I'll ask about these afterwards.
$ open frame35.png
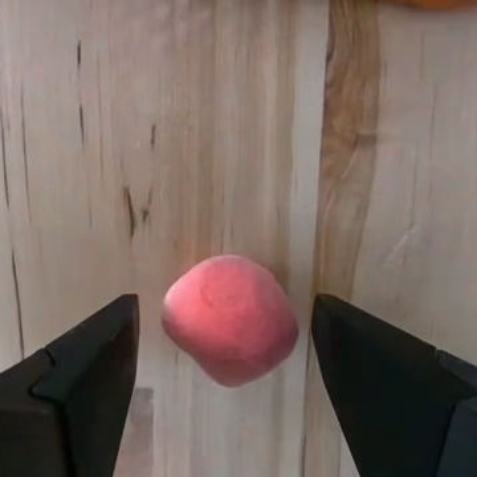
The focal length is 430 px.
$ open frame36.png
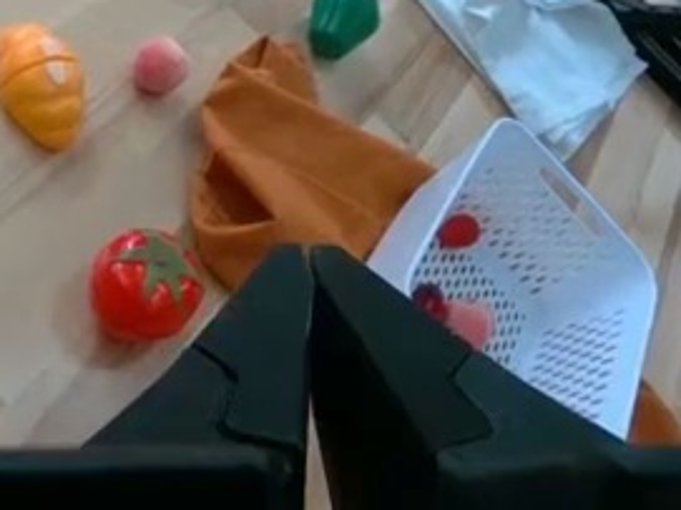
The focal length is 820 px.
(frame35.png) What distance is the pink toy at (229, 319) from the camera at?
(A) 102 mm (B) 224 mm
A
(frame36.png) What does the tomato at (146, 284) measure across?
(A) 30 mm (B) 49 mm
B
